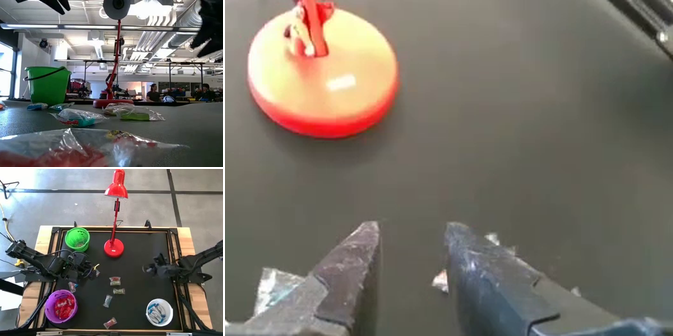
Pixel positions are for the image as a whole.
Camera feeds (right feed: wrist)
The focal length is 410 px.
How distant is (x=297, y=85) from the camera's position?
367 millimetres

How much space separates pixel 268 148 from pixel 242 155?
0.023m

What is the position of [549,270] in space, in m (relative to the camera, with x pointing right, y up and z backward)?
(0.091, -0.094, -0.401)

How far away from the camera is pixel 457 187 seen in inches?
16.05

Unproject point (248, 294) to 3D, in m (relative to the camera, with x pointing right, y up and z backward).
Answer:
(-0.156, -0.099, -0.301)

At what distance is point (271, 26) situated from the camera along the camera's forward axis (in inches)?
15.22

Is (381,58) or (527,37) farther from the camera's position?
(527,37)

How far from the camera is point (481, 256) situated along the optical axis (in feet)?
0.278

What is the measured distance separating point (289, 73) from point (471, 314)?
0.343 meters

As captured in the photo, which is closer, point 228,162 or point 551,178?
point 228,162

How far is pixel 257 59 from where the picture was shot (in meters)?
0.365

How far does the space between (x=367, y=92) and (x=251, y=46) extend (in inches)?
4.82

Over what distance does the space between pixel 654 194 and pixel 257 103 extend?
0.426m

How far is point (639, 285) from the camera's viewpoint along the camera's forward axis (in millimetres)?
426

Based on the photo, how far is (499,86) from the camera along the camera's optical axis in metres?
0.484

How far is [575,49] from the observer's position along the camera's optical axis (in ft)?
1.817

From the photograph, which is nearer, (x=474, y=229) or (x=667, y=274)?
(x=474, y=229)
